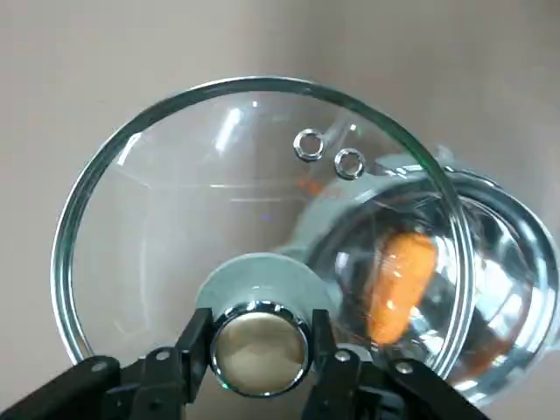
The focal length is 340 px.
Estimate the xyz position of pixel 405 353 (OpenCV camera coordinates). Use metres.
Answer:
(0.101, 0.113, 0.275)

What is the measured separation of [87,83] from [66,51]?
0.041m

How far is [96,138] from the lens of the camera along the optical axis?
40.4 centimetres

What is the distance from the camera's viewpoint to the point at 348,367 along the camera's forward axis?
100 mm

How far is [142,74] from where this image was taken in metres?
0.389

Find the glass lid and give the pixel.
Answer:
(174, 200)

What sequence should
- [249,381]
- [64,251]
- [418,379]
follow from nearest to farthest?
1. [418,379]
2. [249,381]
3. [64,251]

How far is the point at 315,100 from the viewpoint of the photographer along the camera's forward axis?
7.94 inches

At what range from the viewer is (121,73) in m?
0.389

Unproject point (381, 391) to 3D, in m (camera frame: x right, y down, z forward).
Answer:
(0.029, 0.051, 0.098)

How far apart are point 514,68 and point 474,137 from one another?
86 millimetres

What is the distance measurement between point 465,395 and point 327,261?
9.86 inches

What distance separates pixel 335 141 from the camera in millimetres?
229

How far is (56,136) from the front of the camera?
1.325 feet

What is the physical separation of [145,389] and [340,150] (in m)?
0.187

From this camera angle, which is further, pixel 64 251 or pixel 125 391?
pixel 64 251

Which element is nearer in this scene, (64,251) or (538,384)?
(64,251)

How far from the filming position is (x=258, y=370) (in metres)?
0.128
